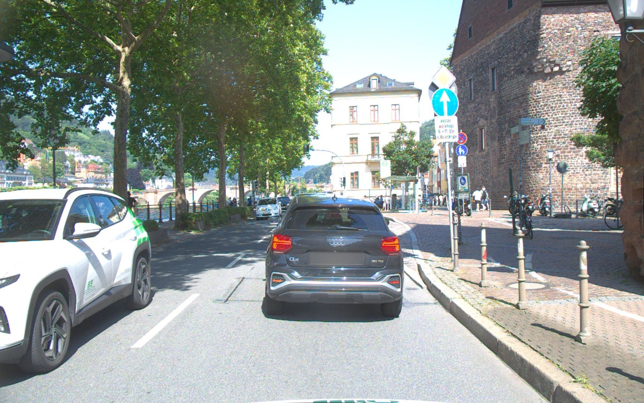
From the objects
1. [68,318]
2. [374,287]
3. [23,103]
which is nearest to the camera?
[68,318]

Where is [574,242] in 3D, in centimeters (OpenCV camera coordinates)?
(644, 110, 1413)

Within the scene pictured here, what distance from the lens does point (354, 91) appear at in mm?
68747

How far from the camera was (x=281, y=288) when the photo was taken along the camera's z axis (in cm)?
635

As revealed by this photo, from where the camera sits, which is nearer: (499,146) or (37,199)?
(37,199)

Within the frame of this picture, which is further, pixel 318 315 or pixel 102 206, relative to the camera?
pixel 102 206

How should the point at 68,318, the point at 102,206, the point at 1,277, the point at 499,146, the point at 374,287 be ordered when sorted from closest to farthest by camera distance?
the point at 1,277
the point at 68,318
the point at 374,287
the point at 102,206
the point at 499,146

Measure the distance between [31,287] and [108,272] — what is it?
1.52m

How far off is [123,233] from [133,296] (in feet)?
3.51

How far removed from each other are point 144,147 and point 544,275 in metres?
36.0

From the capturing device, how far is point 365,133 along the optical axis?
68867mm

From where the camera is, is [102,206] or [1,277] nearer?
[1,277]

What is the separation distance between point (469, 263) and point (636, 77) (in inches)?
170

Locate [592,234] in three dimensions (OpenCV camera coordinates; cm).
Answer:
(819, 106, 1673)

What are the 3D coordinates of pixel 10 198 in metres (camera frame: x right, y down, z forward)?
(-3.95, 0.00, 6.75)

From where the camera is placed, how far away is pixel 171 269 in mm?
11907

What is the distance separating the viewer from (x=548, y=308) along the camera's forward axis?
6.42 m

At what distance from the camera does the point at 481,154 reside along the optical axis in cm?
4891

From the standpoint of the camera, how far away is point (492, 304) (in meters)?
6.77

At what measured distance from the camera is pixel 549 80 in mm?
39254

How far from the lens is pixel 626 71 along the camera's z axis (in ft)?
26.2

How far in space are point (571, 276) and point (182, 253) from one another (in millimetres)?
11100

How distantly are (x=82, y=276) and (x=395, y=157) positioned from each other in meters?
39.0
